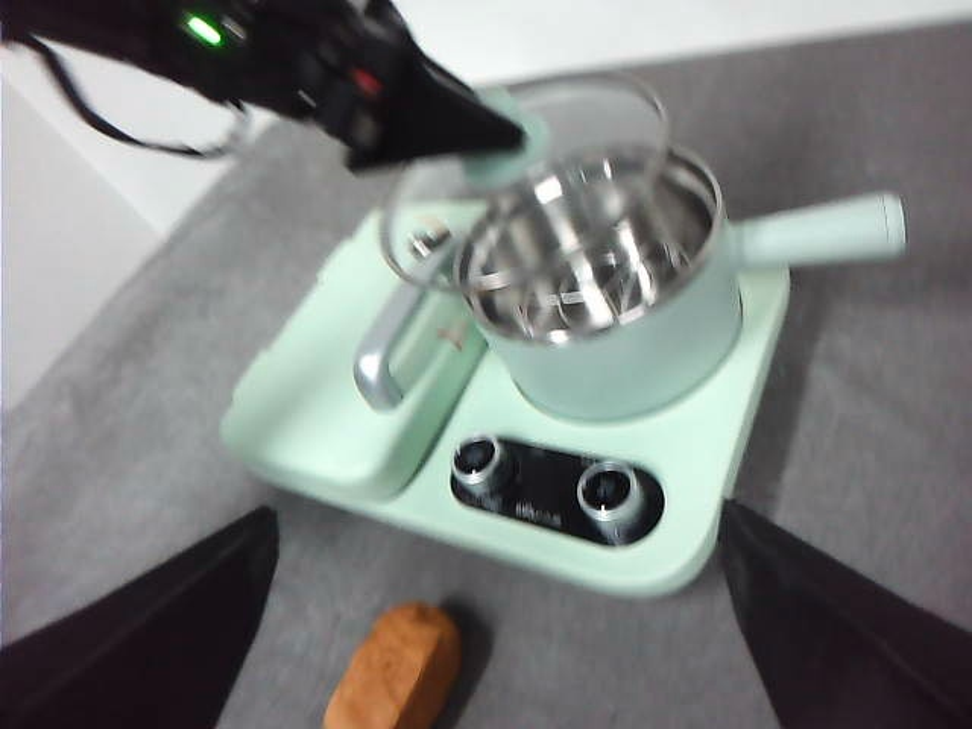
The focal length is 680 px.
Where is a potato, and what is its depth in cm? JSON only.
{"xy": [395, 669], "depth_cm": 37.8}
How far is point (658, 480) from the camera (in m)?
0.371
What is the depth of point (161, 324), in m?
0.792
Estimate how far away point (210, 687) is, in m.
0.100
